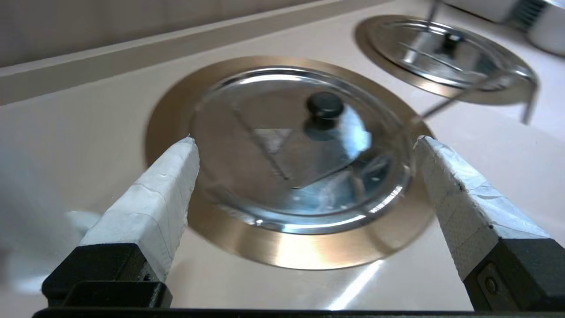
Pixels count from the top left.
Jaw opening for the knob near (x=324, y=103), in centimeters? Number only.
3.7
